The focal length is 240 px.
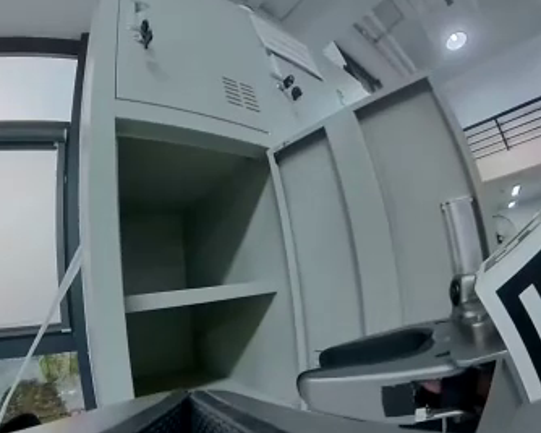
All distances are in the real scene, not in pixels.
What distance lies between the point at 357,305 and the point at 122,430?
1.004 feet

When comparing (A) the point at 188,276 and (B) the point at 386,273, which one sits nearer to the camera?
(B) the point at 386,273

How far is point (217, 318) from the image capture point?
0.522 m

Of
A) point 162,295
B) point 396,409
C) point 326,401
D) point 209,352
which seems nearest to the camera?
point 396,409

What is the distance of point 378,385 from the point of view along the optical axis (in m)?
0.122

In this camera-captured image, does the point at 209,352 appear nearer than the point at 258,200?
No

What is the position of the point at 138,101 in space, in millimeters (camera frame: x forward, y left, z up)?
(276, 154, 155)

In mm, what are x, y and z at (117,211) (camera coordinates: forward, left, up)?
(213, 149, 11)

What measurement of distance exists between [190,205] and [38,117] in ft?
2.843

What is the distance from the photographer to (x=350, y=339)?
30.5cm

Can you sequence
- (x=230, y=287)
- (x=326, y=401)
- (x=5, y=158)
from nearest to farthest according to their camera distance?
(x=326, y=401) → (x=230, y=287) → (x=5, y=158)

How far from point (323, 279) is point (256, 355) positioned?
0.206 meters

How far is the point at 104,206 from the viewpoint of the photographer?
0.674 feet

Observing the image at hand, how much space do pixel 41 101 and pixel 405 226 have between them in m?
1.354

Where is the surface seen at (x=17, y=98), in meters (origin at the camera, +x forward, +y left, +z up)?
(0.702, 1.047, 0.631)

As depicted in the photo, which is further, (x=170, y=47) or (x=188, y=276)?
(x=188, y=276)

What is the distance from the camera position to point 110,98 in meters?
0.251

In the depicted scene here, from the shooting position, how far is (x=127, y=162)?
371 millimetres

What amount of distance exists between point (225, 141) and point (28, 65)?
4.408ft

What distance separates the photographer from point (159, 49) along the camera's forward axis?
334 millimetres

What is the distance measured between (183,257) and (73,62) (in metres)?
1.248

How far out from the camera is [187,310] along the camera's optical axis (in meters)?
0.614

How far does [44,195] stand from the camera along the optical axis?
0.668m
